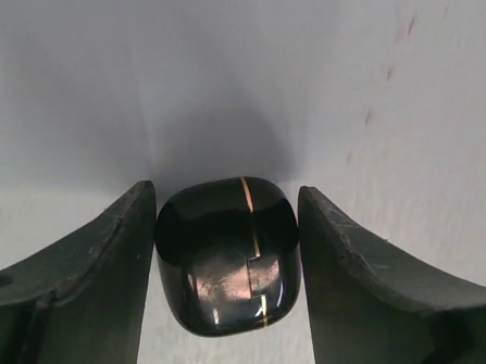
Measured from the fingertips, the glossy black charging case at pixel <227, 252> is 2.1 centimetres away.
